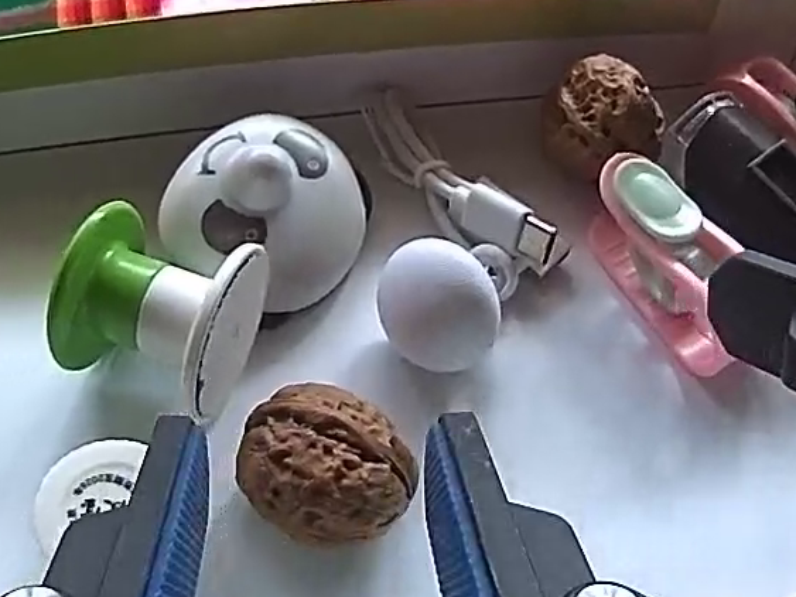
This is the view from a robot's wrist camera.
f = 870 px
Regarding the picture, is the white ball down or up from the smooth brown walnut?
Up
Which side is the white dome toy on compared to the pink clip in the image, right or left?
Left
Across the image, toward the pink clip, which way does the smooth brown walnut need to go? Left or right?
Right
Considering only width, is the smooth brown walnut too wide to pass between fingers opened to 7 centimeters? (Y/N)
N
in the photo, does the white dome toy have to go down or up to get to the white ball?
Down
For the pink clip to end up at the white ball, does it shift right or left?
Left
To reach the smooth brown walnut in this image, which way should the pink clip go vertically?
Down
